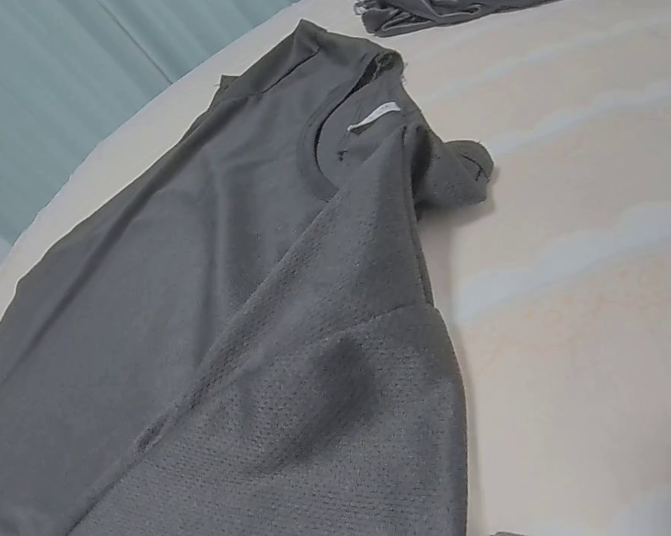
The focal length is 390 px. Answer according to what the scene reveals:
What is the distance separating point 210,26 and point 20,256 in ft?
3.926

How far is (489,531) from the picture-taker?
72 millimetres

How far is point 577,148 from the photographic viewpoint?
0.470 ft

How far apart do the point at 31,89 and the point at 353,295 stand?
2201 millimetres

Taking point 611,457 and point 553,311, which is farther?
point 553,311

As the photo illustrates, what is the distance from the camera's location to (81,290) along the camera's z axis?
30.5 centimetres

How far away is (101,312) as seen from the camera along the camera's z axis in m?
0.250

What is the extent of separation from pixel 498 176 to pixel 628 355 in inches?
3.51

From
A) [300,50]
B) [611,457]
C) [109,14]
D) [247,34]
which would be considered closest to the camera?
[611,457]

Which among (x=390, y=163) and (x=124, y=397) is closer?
(x=390, y=163)

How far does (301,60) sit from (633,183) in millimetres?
343

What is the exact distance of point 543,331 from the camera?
100 millimetres

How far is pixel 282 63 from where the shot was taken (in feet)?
1.307

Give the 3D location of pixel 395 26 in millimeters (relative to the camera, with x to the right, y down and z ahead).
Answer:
(57, -221, 341)

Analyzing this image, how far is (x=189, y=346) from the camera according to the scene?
0.167 m

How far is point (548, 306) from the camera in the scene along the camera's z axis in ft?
0.344

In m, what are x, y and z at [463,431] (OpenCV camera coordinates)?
(0.033, 0.039, 0.090)

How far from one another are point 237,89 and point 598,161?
14.20 inches

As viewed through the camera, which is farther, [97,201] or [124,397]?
[97,201]

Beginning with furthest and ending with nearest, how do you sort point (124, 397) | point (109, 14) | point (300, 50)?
point (109, 14)
point (300, 50)
point (124, 397)

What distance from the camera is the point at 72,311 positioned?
0.943 feet

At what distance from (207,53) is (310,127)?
159.3 centimetres

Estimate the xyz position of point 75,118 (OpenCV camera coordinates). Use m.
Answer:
(-1.229, -0.788, 1.659)
